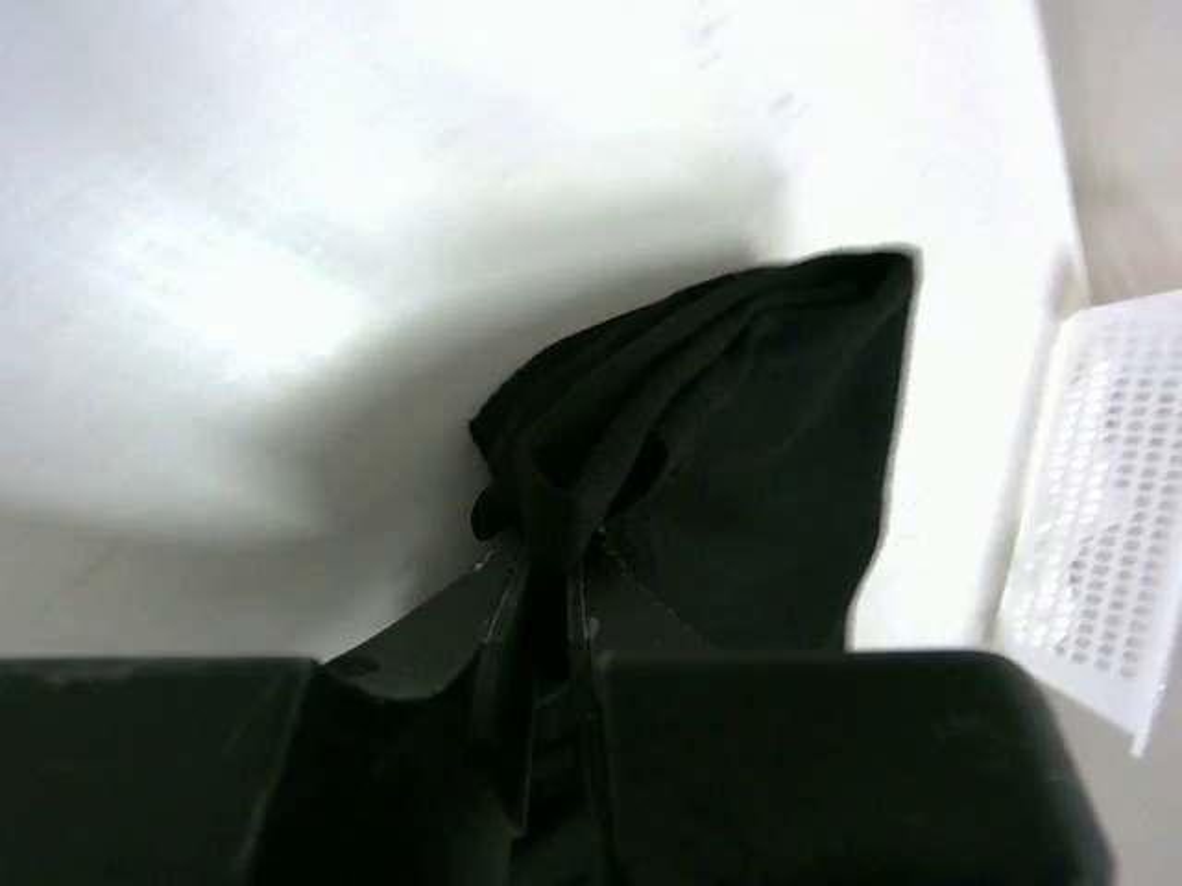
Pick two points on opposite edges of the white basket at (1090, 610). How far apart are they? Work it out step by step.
Physical size: about 29.1 cm
Edge pixels: (1072, 697), (1158, 296)
Size in pixels = sqrt((1158 - 1072)^2 + (697 - 296)^2) = 410 px
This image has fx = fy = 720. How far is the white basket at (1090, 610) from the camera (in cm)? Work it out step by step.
Distance from the camera = focal length * physical size / size in pixels = 720 * 29.1 / 410 = 51.1 cm
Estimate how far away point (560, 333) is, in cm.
16.9
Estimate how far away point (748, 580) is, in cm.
22.4
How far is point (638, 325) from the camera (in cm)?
17.9
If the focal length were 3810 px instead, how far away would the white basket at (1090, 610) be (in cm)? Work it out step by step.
Distance from the camera = focal length * physical size / size in pixels = 3810 * 29.1 / 410 = 270.4 cm
